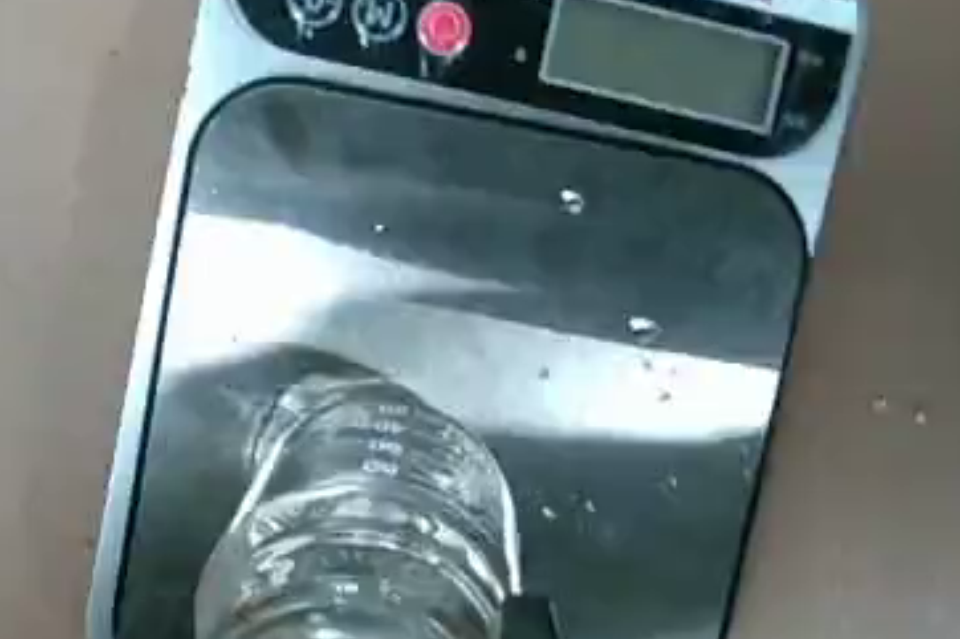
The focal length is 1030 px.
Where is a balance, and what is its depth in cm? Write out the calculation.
Pixel: (515, 115)
Edge pixels: (156, 223), (784, 359)
Span in pixels = √((784 - 156)² + (359 - 223)²) = 643 px
Physical span ≈ 15.0 cm
Depth = focal length · physical span / span in pixels = 1030 · 15.0 / 643 = 24.0 cm
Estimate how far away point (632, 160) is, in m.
0.235
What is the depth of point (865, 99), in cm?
25.3
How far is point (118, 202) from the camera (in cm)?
24.5
